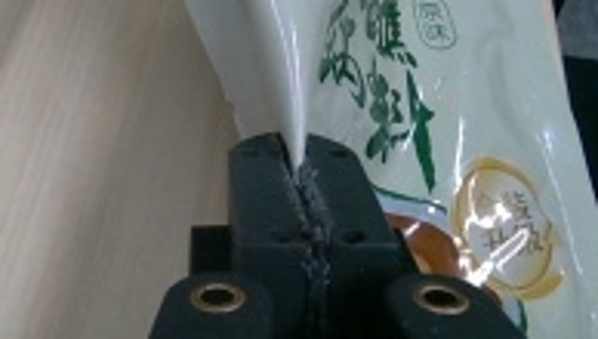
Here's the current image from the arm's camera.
The camera's distance to pixel (368, 38) comes out to 0.14 metres.
The camera's distance to pixel (204, 134) comes out to 0.17 metres.
The camera's distance to pixel (405, 269) comes out to 0.09 metres.
The camera's distance to pixel (522, 248) comes out to 0.14 metres.
The camera's distance to pixel (426, 322) comes out to 0.07 metres.
The camera's distance to pixel (399, 149) comes out to 0.13 metres.
In this image, the depth of pixel (146, 263) is roughly 0.15 metres.
The 3D distance between pixel (522, 248) and pixel (204, 134) comes to 0.08 metres.
